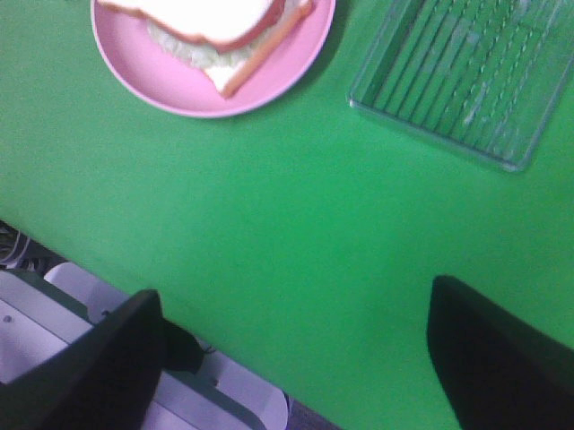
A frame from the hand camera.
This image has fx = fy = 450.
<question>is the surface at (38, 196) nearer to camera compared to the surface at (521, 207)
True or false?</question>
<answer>false</answer>
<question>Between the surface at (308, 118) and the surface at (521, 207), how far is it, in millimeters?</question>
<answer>179mm</answer>
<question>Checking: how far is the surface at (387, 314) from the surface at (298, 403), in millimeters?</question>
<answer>121mm</answer>
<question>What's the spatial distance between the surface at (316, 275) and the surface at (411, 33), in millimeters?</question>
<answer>213mm</answer>
